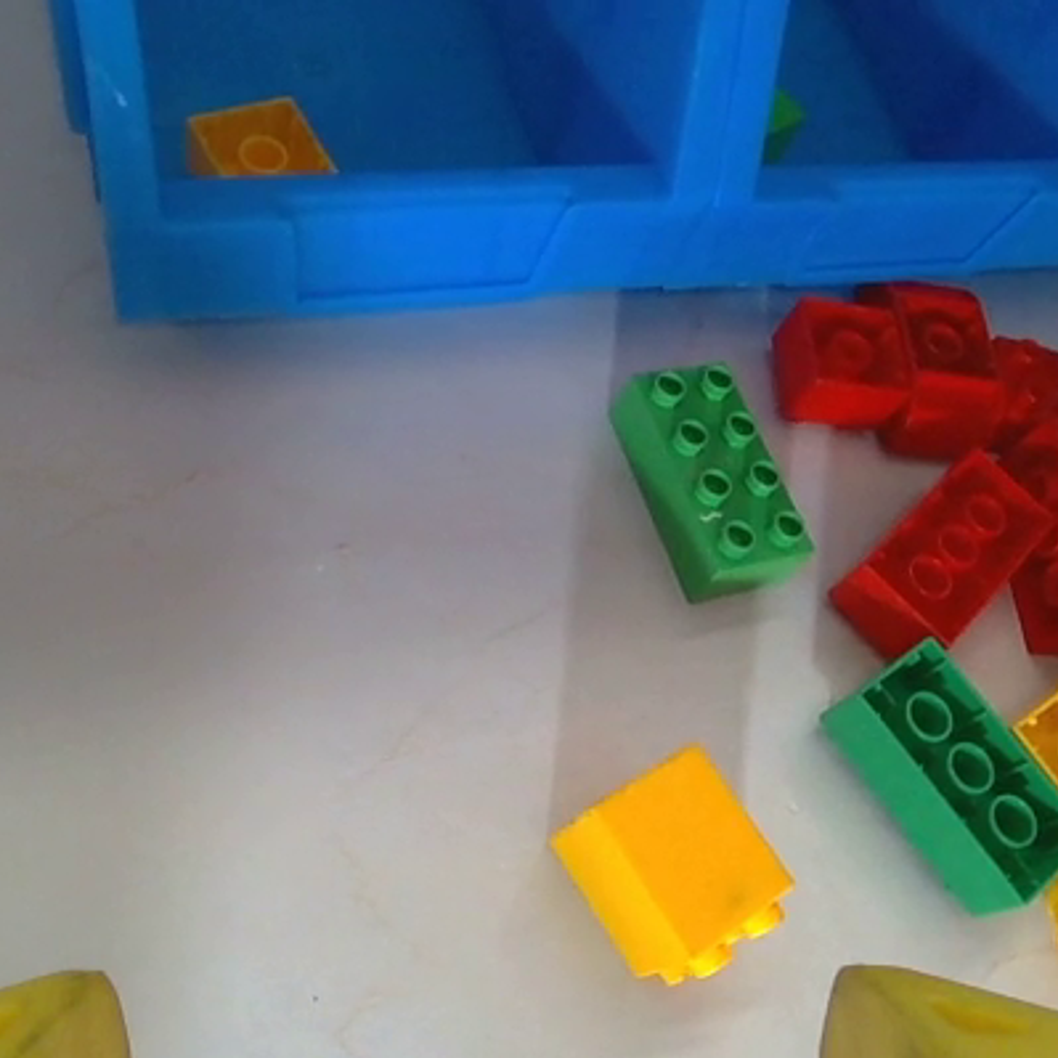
[INFO] the single yellow brick located at x=672, y=863 span across: 4.2 centimetres
[INFO] the single yellow brick located at x=672, y=863 distance from lens: 22.2 centimetres
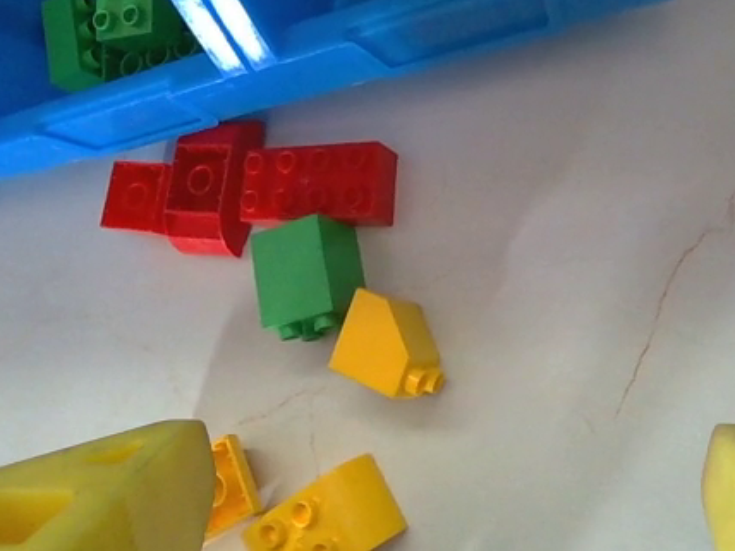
[INFO] the yellow slope located at x=383, y=344 span across: 4.0 centimetres
[INFO] the yellow slope located at x=383, y=344 distance from lens: 23.9 centimetres
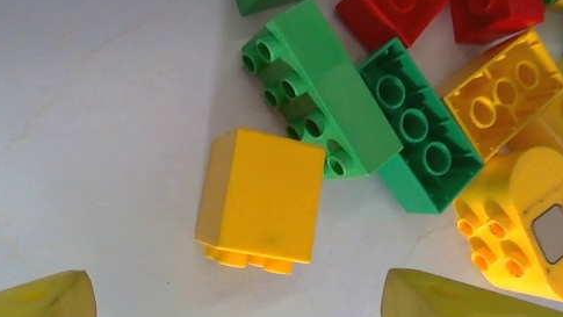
[INFO] the yellow brick located at x=259, y=197 span across: 4.1 centimetres
[INFO] the yellow brick located at x=259, y=197 distance from lens: 14.3 centimetres
